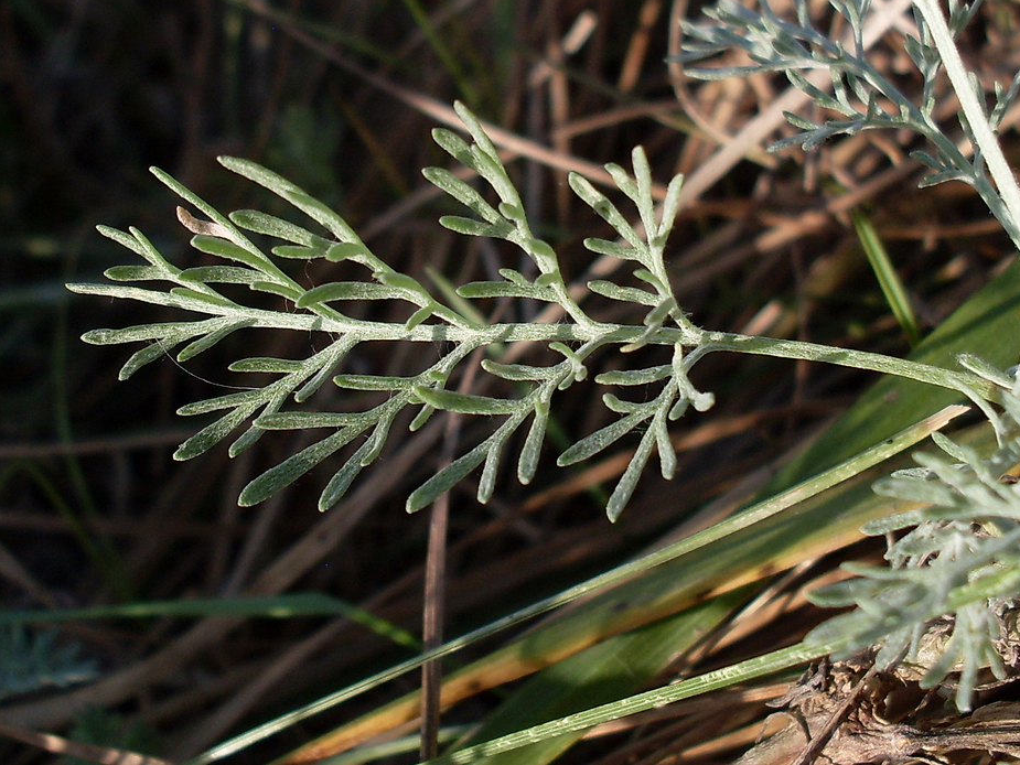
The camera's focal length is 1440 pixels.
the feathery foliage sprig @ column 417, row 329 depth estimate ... 8.9 cm
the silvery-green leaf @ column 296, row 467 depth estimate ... 8.7 cm
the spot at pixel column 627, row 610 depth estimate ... 10.9 cm
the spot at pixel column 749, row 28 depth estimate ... 9.5 cm
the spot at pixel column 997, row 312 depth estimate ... 10.8 cm
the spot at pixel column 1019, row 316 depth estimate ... 10.6 cm
